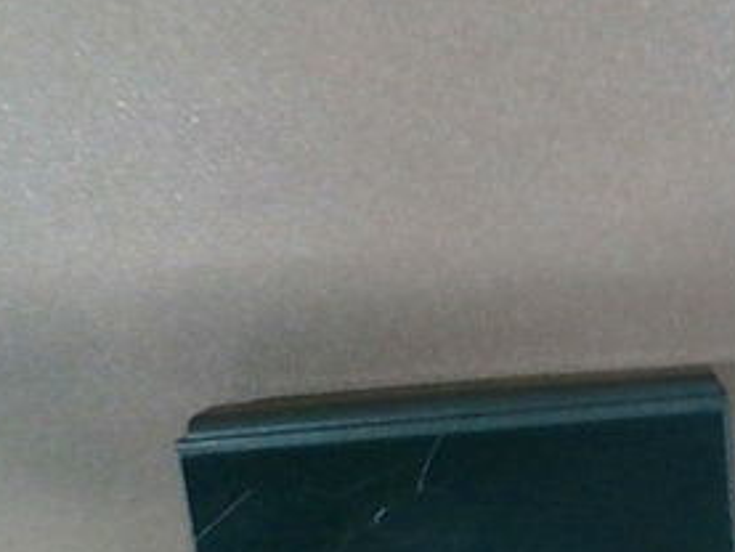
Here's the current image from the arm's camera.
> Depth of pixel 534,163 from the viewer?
137 mm
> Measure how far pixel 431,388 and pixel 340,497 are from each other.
19 mm
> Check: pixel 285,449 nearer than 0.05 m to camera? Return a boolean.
false
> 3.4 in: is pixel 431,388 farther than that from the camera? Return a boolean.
true
